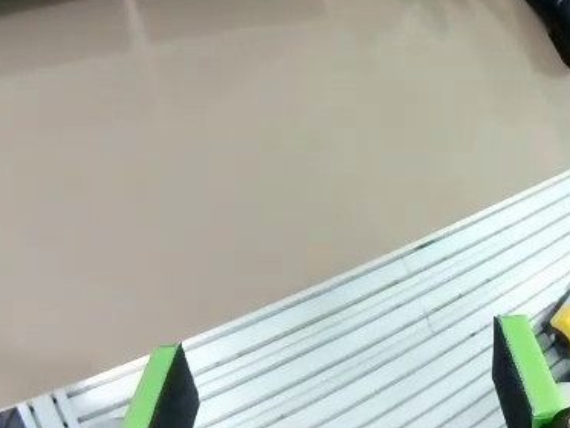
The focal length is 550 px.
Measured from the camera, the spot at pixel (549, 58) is 0.768m away.
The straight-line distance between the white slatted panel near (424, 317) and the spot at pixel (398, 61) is 0.349m.
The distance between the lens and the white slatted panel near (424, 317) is 0.750m.
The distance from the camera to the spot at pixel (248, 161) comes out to 0.556m.
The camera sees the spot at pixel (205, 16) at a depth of 0.573m.
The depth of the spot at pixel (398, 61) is 0.653m.
